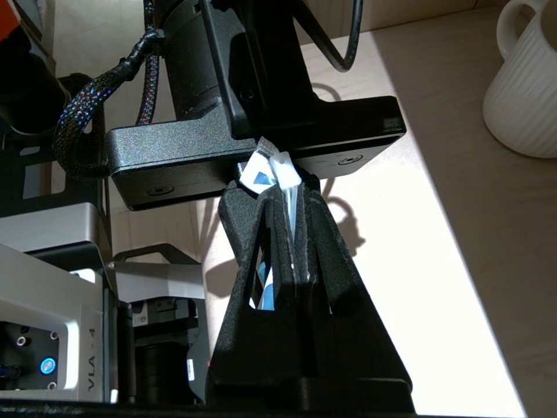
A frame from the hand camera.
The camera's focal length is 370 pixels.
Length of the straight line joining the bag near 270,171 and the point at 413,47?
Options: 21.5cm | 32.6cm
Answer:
32.6cm
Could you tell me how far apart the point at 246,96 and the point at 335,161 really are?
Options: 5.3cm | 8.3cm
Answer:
5.3cm
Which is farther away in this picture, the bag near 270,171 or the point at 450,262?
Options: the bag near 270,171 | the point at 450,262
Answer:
the point at 450,262
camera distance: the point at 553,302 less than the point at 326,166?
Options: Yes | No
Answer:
No
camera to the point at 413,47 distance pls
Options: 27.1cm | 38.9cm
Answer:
38.9cm
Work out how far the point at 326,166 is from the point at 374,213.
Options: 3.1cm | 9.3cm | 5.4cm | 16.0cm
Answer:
16.0cm
